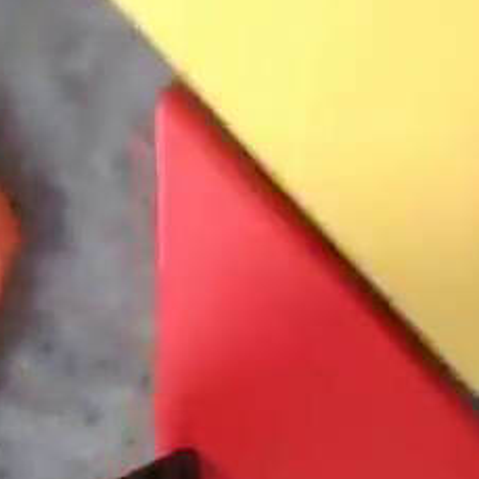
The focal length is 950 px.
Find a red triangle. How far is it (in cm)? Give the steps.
Position in the image: (302, 454)
Edge pixels: (155, 407), (473, 410)
Size in the image = √((473 - 155)² + (410 - 407)²) = 318 px
True size ≈ 3.8 cm
Distance from the camera = focal length × true size / size in the image = 950 × 3.8 / 318 = 11.4 cm
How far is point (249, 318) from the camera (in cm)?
10.8
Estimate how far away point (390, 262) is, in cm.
10.4
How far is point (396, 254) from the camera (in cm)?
10.3
